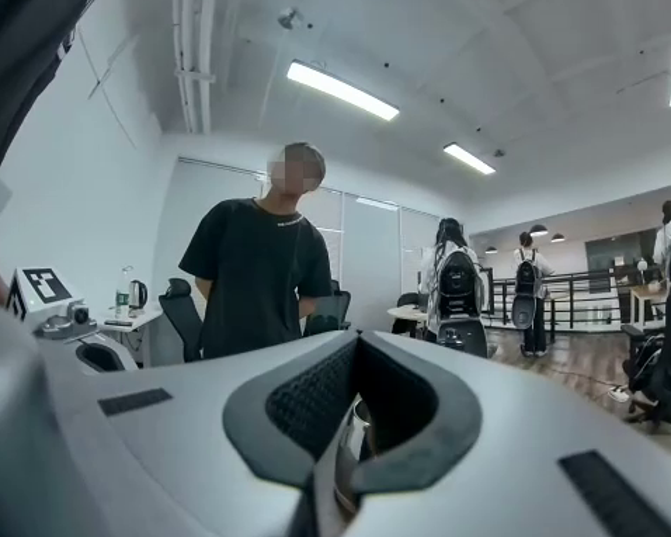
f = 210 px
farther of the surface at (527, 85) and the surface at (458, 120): surface at (458, 120)
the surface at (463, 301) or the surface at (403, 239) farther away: surface at (403, 239)
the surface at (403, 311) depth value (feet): 8.3
